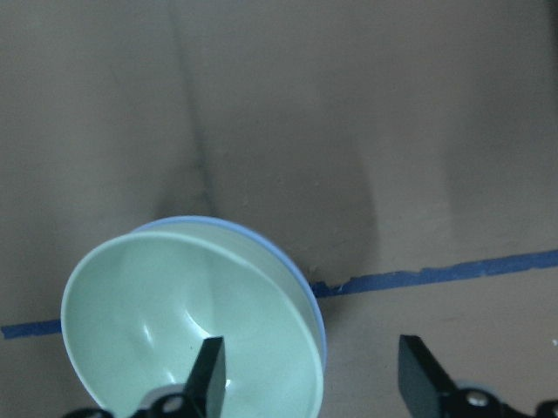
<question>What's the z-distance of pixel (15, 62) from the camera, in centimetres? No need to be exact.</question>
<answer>The camera is 26 centimetres from pixel (15, 62).</answer>
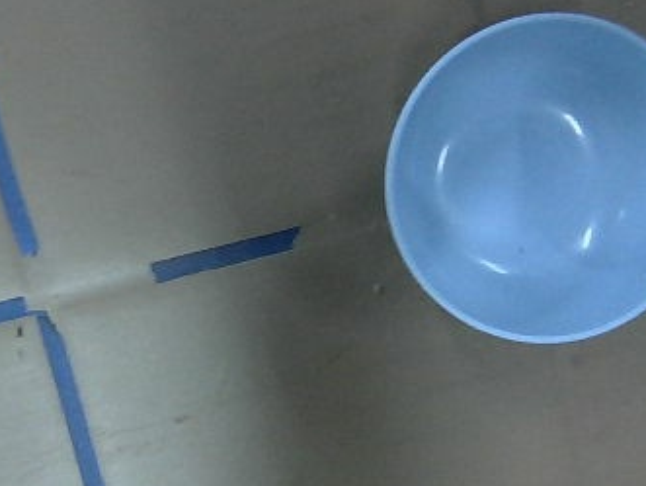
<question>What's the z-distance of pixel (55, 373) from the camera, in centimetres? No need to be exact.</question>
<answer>The camera is 42 centimetres from pixel (55, 373).</answer>
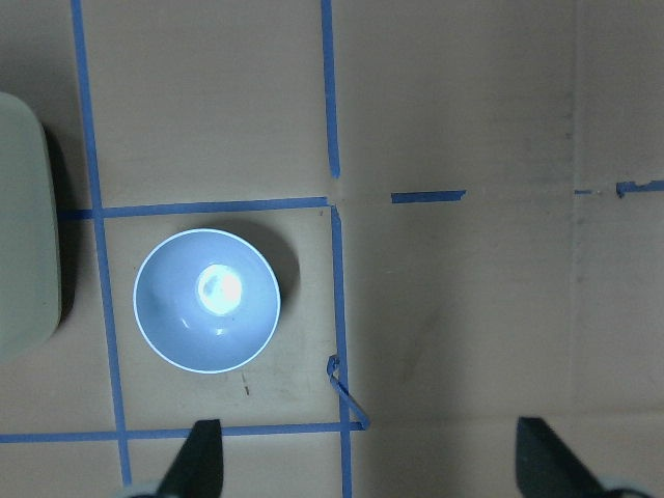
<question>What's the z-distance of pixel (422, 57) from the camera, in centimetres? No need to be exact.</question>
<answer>The camera is 46 centimetres from pixel (422, 57).</answer>
